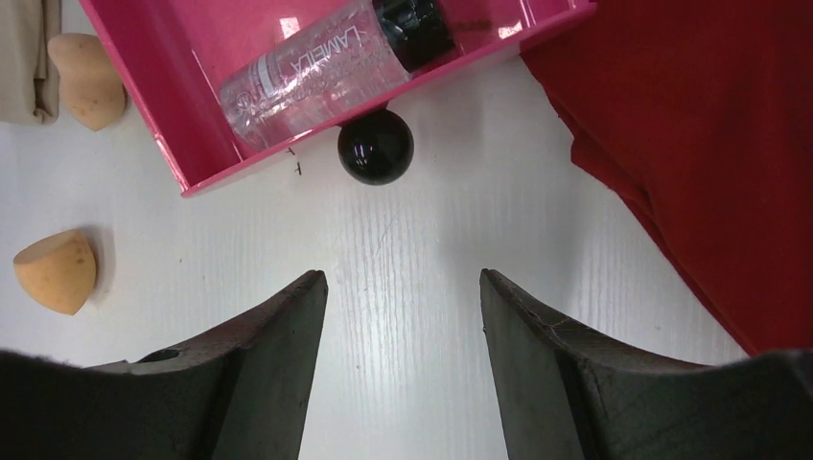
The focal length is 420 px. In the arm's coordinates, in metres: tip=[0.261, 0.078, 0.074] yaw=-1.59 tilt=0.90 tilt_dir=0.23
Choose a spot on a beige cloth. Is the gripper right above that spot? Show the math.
Beige cloth: pixel (26, 95)
Spot straight below the gripper: (440, 261)
Offset right in the picture ≈ -0.276 m
Offset up in the picture ≈ 0.106 m
Picture right, in the arm's axes = (cos(yaw), sin(yaw)) = (cos(-1.59), sin(-1.59)) = (-0.019, -1.000)
Picture up, in the arm's axes = (-sin(yaw), cos(yaw)) = (1.000, -0.019)
Move = offset right * picture right + offset up * picture up = -0.276 * (-0.019, -1.000) + 0.106 * (1.000, -0.019) = (0.111, 0.274) m
Target = tip + move = (0.261, 0.078) + (0.111, 0.274) = (0.372, 0.352) m
Length of the move = sqrt(0.111^2 + 0.274^2) = 0.296 m
Lined up (within 0.02 m)? 0.296 >= 0.02, so no
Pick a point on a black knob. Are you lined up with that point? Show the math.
Black knob: pixel (377, 146)
Spot straight below the gripper: (440, 261)
Offset right in the picture ≈ -0.011 m
Offset up in the picture ≈ 0.049 m
Picture right, in the arm's axes = (cos(yaw), sin(yaw)) = (cos(-1.59), sin(-1.59)) = (-0.019, -1.000)
Picture up, in the arm's axes = (-sin(yaw), cos(yaw)) = (1.000, -0.019)
Move = offset right * picture right + offset up * picture up = -0.011 * (-0.019, -1.000) + 0.049 * (1.000, -0.019) = (0.049, 0.010) m
Target = tip + move = (0.261, 0.078) + (0.049, 0.010) = (0.310, 0.088) m
Length of the move = sqrt(0.049^2 + 0.010^2) = 0.050 m
Lined up (within 0.02 m)? 0.050 >= 0.02, so no
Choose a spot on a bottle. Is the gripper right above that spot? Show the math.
Bottle: pixel (354, 55)
Spot straight below the gripper: (440, 261)
Offset right in the picture ≈ -0.012 m
Offset up in the picture ≈ 0.077 m
Picture right, in the arm's axes = (cos(yaw), sin(yaw)) = (cos(-1.59), sin(-1.59)) = (-0.019, -1.000)
Picture up, in the arm's axes = (-sin(yaw), cos(yaw)) = (1.000, -0.019)
Move = offset right * picture right + offset up * picture up = -0.012 * (-0.019, -1.000) + 0.077 * (1.000, -0.019) = (0.077, 0.011) m
Target = tip + move = (0.261, 0.078) + (0.077, 0.011) = (0.338, 0.089) m
Length of the move = sqrt(0.077^2 + 0.011^2) = 0.078 m
Lined up (within 0.02 m)? 0.078 >= 0.02, so no
